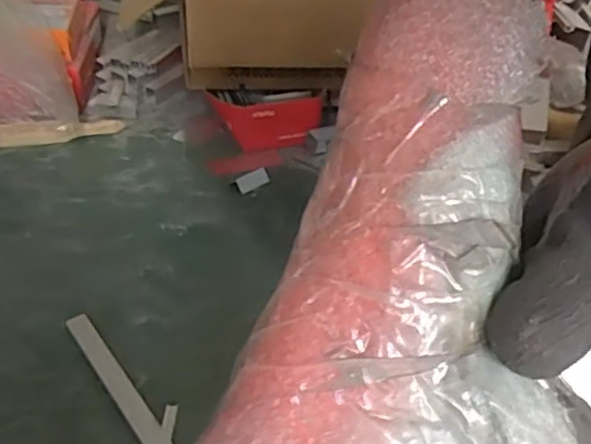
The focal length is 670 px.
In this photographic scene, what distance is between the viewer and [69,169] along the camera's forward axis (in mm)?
1300

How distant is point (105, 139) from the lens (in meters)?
1.373

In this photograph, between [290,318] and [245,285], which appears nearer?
[290,318]

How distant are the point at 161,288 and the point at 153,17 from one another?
0.804 m

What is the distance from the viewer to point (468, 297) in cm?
15.9

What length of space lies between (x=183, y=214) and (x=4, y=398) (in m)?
0.459

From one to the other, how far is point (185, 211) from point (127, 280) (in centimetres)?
21.0

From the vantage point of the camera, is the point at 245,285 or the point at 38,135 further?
the point at 38,135

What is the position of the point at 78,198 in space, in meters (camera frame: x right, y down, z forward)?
(-0.404, -0.043, 1.236)

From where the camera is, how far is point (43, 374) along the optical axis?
3.023 ft

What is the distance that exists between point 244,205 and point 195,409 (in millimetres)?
464

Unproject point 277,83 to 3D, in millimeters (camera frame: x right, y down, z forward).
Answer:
(-37, -293, 1396)

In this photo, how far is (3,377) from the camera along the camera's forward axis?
3.034 feet

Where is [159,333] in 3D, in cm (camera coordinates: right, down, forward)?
(-20.5, 16.6, 100.8)

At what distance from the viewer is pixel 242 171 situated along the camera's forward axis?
4.440ft

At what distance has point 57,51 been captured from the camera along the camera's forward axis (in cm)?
133.0

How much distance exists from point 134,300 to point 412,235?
0.939 metres

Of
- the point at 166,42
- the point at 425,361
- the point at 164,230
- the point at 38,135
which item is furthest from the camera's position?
the point at 166,42

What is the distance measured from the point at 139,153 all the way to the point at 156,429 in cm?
65.1

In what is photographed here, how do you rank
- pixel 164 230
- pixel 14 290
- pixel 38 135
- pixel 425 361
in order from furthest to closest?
pixel 38 135, pixel 164 230, pixel 14 290, pixel 425 361

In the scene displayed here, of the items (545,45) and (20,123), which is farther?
(20,123)

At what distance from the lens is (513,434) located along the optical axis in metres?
0.159

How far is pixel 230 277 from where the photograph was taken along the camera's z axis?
1107 millimetres
